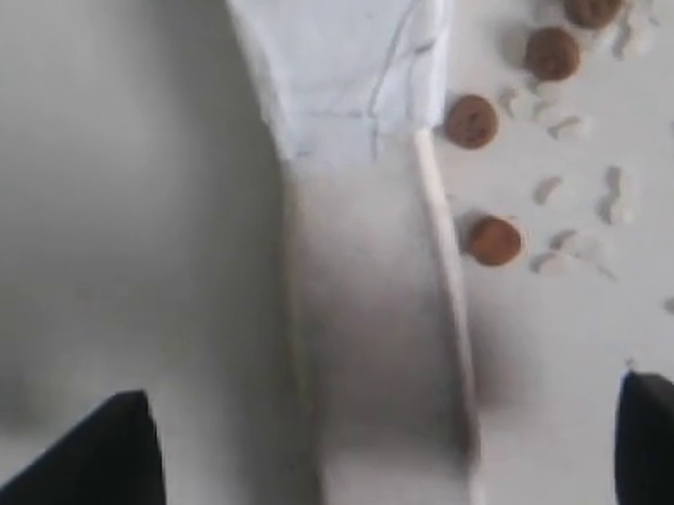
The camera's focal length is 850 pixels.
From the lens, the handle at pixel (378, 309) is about 0.119 m away.
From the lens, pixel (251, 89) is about 0.121 m away.
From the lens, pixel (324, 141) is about 0.112 m away.
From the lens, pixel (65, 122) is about 0.124 m away.
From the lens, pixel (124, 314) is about 0.132 m away.
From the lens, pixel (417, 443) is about 0.125 m away.
